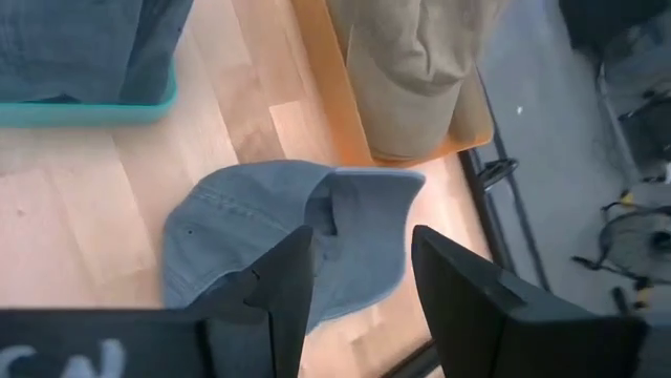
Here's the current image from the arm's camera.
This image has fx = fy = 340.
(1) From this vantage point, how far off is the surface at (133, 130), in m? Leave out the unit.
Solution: 0.29
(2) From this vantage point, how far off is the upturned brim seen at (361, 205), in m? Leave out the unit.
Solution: 0.35
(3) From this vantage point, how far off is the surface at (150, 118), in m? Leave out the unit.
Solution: 0.27
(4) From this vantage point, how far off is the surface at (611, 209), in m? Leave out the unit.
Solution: 2.19
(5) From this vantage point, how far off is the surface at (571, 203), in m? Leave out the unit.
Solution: 2.05
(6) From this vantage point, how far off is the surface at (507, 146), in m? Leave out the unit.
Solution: 1.83
